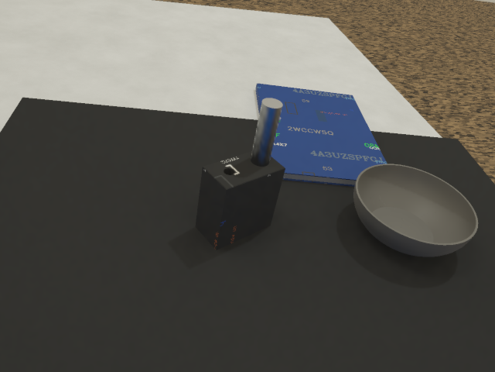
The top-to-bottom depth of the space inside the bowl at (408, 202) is 1.4 inches.
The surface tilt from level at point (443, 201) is 63°.
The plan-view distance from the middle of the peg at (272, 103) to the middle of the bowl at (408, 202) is 5.8 inches.
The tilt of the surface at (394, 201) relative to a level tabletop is 37°.
